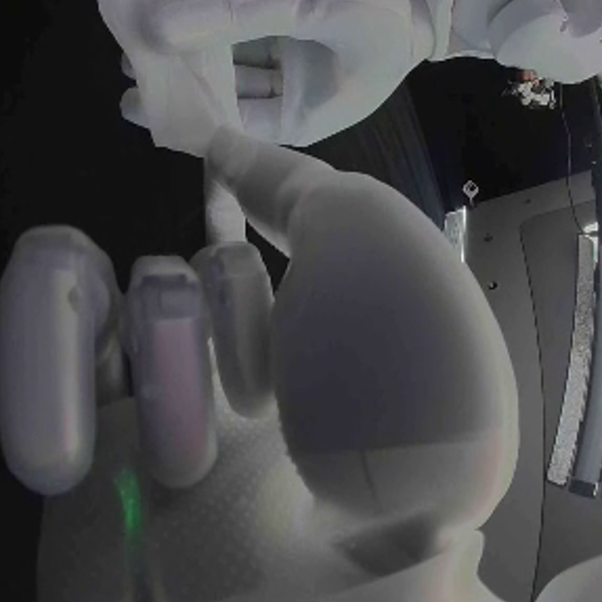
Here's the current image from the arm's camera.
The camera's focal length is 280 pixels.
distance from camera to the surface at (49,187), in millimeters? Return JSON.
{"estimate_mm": 374}
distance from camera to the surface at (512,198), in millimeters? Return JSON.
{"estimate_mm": 2287}
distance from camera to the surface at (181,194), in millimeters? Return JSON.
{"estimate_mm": 604}
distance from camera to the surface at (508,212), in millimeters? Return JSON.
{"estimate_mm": 2186}
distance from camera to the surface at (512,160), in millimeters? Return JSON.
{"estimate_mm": 2163}
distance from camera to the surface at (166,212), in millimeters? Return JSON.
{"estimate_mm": 575}
